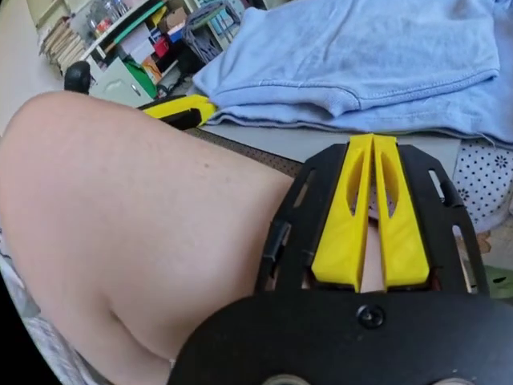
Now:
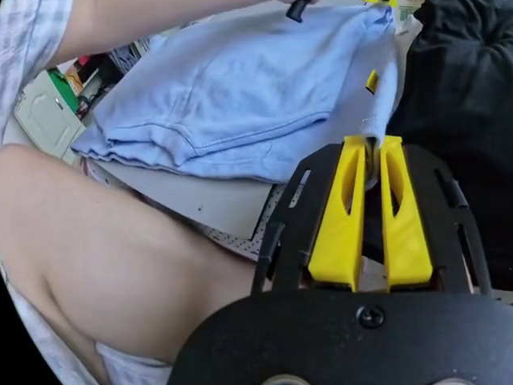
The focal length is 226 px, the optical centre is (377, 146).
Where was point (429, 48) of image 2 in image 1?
out of view
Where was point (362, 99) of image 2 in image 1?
out of view
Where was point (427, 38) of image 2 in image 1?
out of view
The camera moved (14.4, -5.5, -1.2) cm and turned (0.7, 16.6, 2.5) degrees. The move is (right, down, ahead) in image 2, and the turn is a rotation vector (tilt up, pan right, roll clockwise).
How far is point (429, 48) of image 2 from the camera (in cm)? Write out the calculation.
Match in image 1: out of view, so can't triangulate
Depth by eye ≈ 30.2 cm
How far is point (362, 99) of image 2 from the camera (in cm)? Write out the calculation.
Match in image 1: out of view, so can't triangulate
Depth by eye ≈ 33.8 cm
